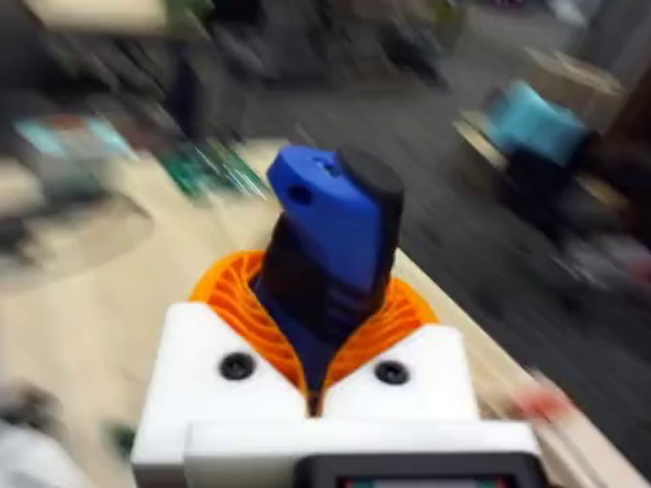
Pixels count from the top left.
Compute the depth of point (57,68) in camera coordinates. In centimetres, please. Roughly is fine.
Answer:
About 242 centimetres
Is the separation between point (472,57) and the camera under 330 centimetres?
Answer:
No
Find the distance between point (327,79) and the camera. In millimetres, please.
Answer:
About 4392 millimetres
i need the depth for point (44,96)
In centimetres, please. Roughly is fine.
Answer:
About 153 centimetres
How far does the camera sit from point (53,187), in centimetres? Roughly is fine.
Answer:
About 76 centimetres
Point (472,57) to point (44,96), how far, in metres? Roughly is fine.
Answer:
About 5.24 metres
